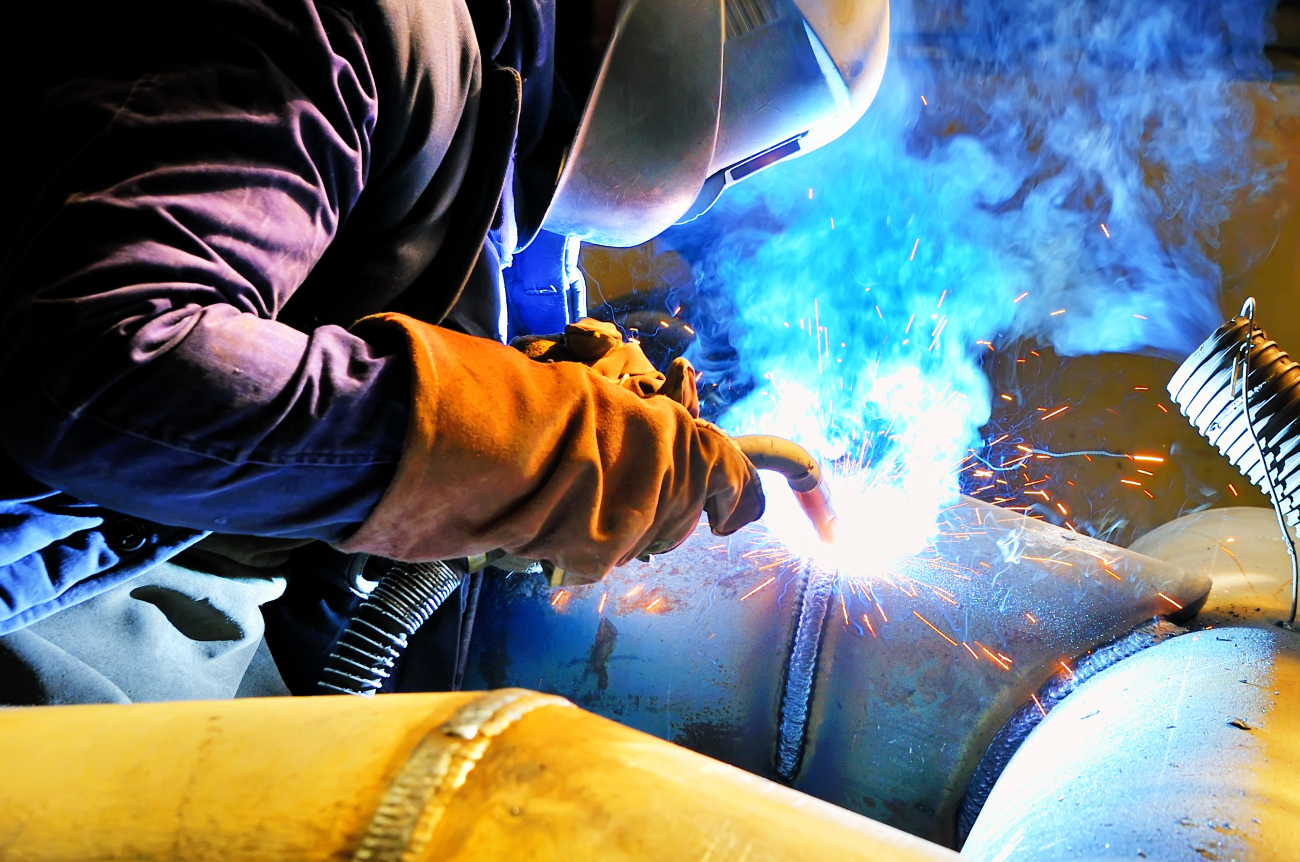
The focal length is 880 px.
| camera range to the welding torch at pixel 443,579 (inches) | 28.0 |
